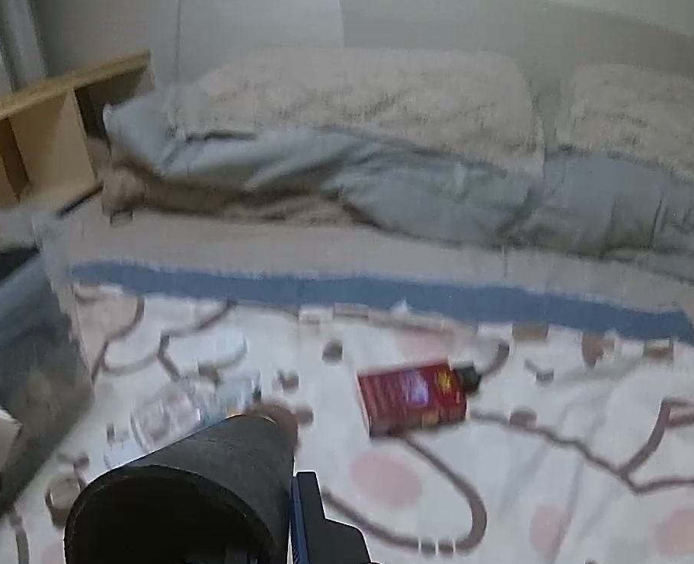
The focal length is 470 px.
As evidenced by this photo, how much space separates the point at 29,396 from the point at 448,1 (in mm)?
1137

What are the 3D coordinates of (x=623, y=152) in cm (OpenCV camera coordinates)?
(46.2, -23.2, 66.5)

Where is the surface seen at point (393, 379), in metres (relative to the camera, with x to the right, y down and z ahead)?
(0.042, 0.086, 0.411)

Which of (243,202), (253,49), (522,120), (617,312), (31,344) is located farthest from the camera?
(253,49)

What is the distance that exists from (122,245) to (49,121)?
497 mm

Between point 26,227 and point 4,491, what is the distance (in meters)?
0.28

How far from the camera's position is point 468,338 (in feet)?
1.53

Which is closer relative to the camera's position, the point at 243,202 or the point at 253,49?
the point at 243,202

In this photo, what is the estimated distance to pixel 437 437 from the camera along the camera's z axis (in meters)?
0.38

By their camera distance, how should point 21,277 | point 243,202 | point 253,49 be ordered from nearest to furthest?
point 21,277 → point 243,202 → point 253,49

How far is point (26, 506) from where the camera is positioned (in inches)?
12.51

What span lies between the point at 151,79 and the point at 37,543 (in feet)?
4.19

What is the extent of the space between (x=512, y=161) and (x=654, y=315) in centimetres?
31.7

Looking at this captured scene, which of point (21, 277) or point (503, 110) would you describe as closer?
point (21, 277)

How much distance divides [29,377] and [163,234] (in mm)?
500

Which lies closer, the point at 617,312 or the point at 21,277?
the point at 21,277

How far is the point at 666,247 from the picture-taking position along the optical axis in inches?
24.82

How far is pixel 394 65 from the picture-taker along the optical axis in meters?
0.81

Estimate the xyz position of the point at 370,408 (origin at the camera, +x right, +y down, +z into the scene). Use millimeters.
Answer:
(21, 106, 388)

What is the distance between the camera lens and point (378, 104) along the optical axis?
75.4cm

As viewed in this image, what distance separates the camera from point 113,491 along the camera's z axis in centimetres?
8.4

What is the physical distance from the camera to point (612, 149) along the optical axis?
671 mm

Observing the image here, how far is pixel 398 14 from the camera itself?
1015 mm
